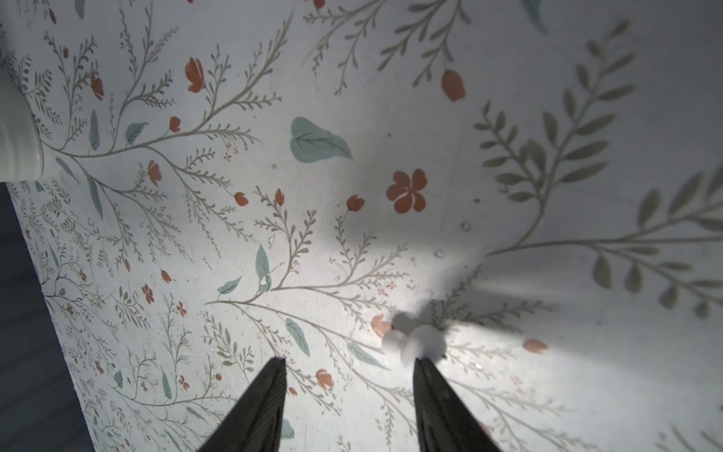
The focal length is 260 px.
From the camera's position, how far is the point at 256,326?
16.3 cm

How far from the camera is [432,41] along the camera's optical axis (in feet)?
0.29

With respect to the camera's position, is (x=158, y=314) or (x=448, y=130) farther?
(x=158, y=314)

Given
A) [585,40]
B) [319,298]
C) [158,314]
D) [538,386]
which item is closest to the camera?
[585,40]

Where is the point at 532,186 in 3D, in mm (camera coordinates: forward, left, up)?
(86, -54, 12)

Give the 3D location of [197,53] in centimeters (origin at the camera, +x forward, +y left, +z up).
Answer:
(13.1, 8.4, 8.3)

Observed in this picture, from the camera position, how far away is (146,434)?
299mm

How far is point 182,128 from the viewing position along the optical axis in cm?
14.9

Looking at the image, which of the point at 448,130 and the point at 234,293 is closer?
the point at 448,130

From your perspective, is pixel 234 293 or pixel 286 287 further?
pixel 234 293

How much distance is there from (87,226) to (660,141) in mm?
376

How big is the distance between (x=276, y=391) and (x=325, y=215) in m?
0.07

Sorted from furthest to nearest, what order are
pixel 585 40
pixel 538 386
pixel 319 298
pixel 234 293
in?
pixel 234 293
pixel 319 298
pixel 538 386
pixel 585 40

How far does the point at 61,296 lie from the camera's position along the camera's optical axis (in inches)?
12.53

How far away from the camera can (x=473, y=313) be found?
0.10 metres

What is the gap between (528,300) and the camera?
0.10 metres

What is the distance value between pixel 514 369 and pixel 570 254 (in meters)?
0.05

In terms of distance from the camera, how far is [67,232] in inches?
10.27

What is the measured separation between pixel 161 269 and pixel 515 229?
234mm

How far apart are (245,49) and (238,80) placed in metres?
0.01

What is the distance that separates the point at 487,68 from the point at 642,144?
0.04 meters

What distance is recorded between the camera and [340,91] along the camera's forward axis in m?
0.10

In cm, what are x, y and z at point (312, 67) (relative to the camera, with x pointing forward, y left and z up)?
(10.7, 2.0, 6.1)
